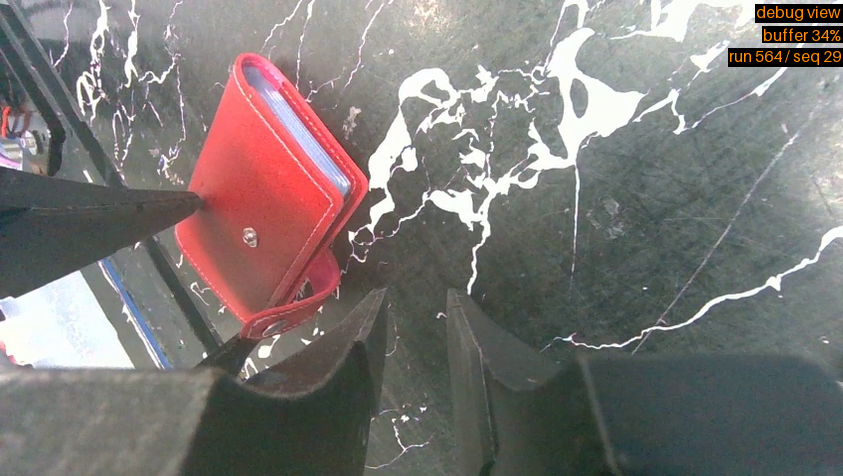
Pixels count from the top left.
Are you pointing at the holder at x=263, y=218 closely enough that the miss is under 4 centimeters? No.
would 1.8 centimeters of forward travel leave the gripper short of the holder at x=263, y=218 Yes.
